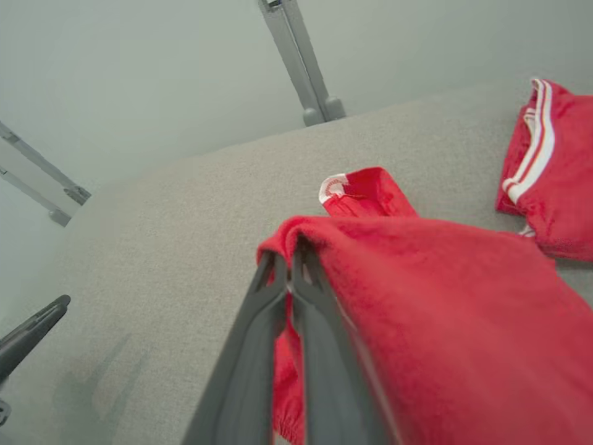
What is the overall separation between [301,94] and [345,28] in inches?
6.55

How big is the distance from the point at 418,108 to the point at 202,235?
303 millimetres

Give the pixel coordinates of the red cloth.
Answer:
[438,309]

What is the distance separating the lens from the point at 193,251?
0.37m

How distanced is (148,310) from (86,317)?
0.413ft

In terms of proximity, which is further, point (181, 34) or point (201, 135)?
point (201, 135)

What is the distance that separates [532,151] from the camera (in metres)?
0.24

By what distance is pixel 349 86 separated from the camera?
0.70 m

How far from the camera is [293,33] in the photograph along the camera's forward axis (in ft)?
2.06

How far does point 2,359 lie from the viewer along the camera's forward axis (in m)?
0.22

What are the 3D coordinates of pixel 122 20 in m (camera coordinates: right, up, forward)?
(-0.379, 0.443, 0.627)

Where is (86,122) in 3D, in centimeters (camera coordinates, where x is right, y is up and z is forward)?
(-62.0, 29.6, 85.3)

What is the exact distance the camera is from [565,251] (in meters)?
0.20

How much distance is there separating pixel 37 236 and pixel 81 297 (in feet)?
2.60

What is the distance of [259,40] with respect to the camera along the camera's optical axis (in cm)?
63.7

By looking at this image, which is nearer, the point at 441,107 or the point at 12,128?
the point at 441,107

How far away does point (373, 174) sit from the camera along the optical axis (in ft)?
0.90

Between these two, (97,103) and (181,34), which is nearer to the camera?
(181,34)
